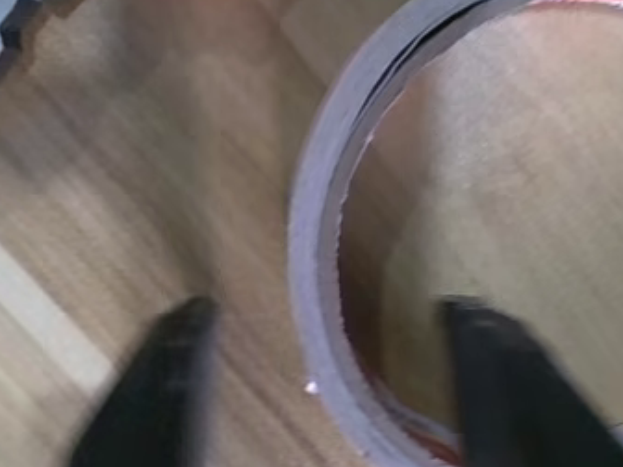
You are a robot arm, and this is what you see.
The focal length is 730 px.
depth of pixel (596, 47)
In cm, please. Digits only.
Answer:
11.3
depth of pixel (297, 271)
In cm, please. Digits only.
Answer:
10.4
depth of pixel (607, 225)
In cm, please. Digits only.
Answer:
11.9
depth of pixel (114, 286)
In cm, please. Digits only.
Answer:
11.7
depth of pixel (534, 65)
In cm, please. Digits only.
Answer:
11.4
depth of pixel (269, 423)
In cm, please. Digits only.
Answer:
12.3
